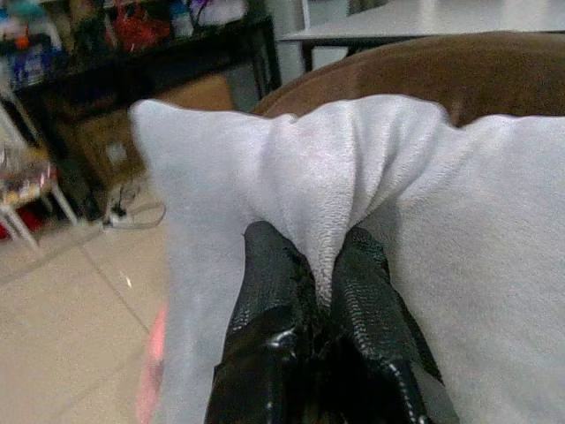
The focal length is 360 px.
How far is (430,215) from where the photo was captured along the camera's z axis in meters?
0.100

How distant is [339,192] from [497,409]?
0.065 meters

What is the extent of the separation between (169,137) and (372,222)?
8.5cm

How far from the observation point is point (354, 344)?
0.058 metres

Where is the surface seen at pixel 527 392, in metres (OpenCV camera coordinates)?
(0.059, 0.044, 0.086)

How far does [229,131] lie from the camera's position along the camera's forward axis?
0.124m

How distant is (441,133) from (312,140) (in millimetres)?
41

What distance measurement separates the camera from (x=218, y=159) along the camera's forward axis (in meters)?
0.119

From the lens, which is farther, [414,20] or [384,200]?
[414,20]

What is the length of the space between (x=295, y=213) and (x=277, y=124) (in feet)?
0.138

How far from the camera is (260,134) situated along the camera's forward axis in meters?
0.114

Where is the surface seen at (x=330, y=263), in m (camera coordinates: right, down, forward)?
(0.010, 0.011, 0.071)

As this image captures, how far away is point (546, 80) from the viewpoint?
0.539 m

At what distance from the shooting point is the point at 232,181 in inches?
4.38

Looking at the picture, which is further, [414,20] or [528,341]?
[414,20]

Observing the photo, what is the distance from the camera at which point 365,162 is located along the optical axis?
3.70 inches

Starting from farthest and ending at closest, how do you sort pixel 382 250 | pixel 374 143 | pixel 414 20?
1. pixel 414 20
2. pixel 374 143
3. pixel 382 250

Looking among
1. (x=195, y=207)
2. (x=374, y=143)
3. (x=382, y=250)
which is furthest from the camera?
(x=195, y=207)

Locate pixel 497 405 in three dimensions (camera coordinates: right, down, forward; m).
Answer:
(0.052, 0.047, 0.086)

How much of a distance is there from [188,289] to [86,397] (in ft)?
3.609

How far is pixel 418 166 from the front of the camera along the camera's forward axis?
3.95 inches

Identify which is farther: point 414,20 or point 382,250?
point 414,20
